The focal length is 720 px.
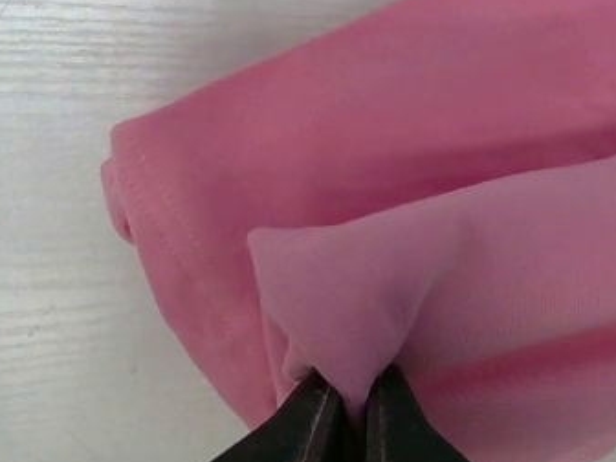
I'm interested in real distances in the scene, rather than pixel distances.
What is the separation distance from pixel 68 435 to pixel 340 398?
0.155 m

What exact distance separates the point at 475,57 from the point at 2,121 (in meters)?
0.141

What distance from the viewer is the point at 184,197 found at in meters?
0.206

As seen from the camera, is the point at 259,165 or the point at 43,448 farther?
the point at 43,448

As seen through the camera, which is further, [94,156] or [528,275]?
[94,156]

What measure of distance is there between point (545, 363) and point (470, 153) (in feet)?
0.260

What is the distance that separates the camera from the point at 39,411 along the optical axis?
9.55 inches

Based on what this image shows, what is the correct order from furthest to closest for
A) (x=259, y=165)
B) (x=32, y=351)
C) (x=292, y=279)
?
(x=32, y=351) → (x=259, y=165) → (x=292, y=279)

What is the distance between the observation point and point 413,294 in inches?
5.62

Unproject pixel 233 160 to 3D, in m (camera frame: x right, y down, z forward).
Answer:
(-0.021, -0.020, 0.211)

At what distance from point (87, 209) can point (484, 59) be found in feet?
0.427

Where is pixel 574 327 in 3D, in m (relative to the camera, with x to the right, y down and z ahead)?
(0.062, 0.022, 0.160)

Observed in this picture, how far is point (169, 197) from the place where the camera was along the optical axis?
205 mm

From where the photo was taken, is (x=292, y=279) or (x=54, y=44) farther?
(x=54, y=44)

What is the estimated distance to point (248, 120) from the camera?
21.3 cm

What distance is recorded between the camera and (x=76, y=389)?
24.2cm

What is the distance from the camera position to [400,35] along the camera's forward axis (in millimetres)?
218

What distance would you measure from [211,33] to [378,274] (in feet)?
0.368

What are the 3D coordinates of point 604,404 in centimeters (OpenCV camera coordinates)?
(7.7, 4.5, 17.5)

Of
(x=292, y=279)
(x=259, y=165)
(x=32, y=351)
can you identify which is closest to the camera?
(x=292, y=279)

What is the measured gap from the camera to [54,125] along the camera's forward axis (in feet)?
0.728

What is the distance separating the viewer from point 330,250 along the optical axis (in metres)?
0.141

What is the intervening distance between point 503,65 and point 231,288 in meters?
0.107
